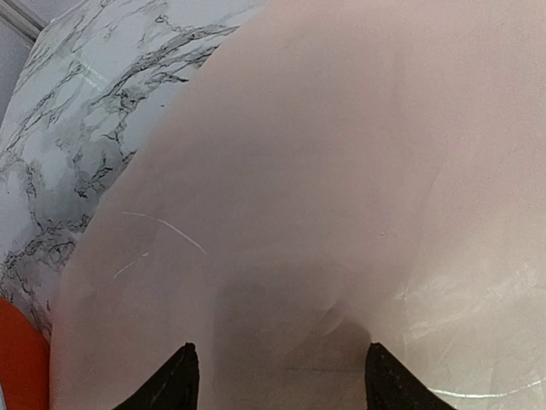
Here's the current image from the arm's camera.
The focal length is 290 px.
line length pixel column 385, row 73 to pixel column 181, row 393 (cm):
15.2
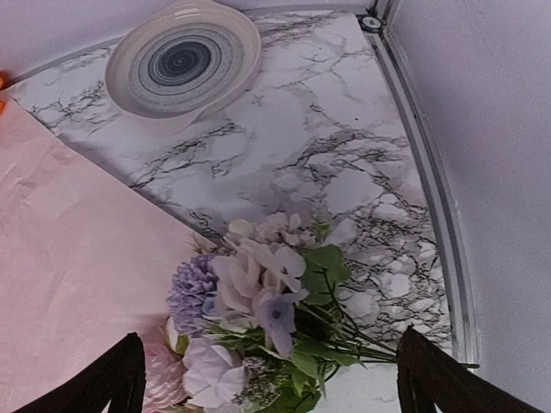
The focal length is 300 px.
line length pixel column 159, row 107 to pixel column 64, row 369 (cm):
29.7
